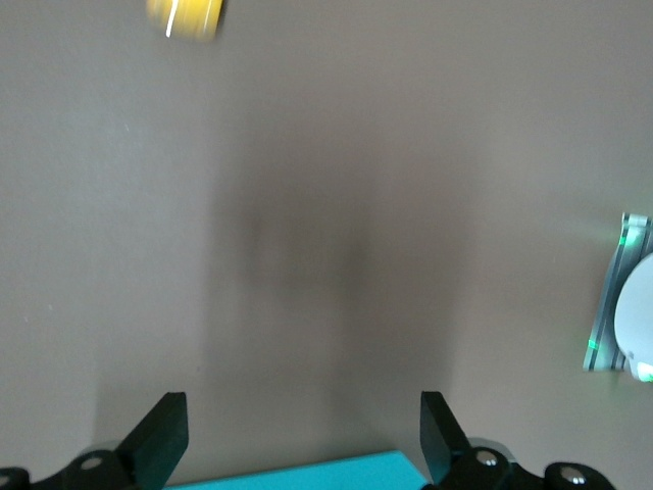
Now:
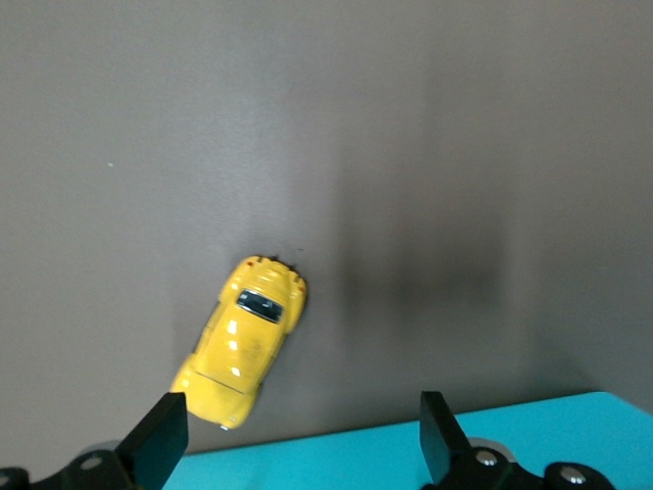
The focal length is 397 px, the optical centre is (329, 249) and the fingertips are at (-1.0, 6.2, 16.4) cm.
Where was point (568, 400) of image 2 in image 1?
[363, 460]
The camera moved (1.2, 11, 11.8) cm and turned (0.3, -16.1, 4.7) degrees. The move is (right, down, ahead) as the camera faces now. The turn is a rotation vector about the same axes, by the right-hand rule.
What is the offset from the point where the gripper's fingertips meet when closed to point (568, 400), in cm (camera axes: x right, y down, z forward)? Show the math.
Match in image 1: (363, 460)
Lens distortion: small
With the camera's turn undone = (363, 460) rotated by (-0.3, 16.1, -4.7) degrees = (501, 470)
Parallax in y = 470 - 400 = 70 px
Pixels from centre = 470 - 249 = 221 px
Depth = (focal length * move down - pixels from centre * move ahead) / parallax = (397 * 11 - 221 * 11.8) / 70 = (4367 - 2607.8) / 70 = 1759.2 / 70 = 25.1 cm
Right of the camera: about 15.3 cm
Down from the camera: about 9.7 cm
From the fingertips = (right, down, depth) - fingertips = (15.3, 9.7, 25.1) - (-1.0, 6.2, 16.4) = (16.3, 3.5, 8.7) cm
Between the fingers? no
